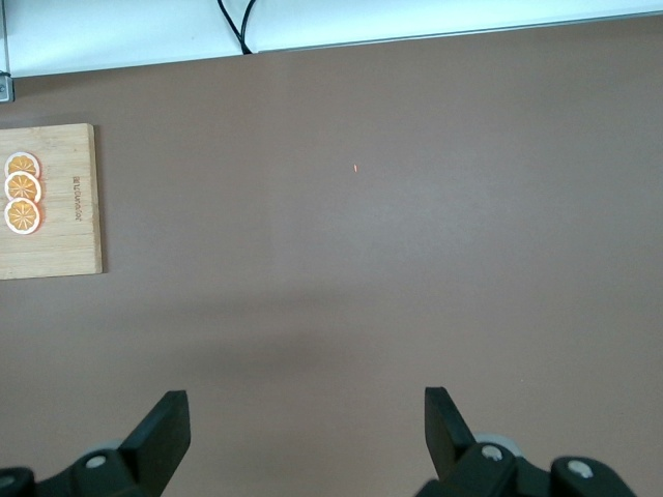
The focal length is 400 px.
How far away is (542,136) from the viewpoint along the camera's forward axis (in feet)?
1.966

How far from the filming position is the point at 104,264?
636 millimetres

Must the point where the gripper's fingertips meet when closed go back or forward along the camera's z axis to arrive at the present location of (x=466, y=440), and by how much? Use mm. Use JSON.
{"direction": "back", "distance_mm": 50}

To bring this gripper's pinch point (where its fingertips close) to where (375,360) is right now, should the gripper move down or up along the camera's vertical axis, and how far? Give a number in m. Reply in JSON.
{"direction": "down", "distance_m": 0.112}

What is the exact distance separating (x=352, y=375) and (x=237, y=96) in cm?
46.8

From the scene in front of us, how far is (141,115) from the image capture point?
62.8 centimetres

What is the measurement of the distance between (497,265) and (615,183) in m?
0.214

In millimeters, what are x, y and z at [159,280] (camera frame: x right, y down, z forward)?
(-278, 47, 633)

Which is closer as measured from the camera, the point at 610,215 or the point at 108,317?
the point at 610,215

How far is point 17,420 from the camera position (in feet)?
2.132

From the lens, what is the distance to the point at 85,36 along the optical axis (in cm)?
62.9

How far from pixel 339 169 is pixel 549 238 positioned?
336 millimetres

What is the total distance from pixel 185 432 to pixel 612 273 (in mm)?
657

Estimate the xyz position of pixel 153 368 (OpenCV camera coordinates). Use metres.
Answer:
(-0.288, 0.189, 0.637)

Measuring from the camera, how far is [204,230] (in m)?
0.628

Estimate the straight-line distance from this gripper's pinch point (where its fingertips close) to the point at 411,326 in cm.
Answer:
47.4

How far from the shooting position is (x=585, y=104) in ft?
1.952

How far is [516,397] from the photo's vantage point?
2.005 ft

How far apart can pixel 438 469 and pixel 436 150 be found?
541 mm

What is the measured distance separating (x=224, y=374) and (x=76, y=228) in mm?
326

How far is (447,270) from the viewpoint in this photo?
2.006 ft

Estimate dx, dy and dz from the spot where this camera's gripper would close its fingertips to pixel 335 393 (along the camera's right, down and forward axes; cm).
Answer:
(1.2, 16.5, 46.1)

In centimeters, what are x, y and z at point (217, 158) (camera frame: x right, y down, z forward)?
(-18.2, -14.2, 62.3)
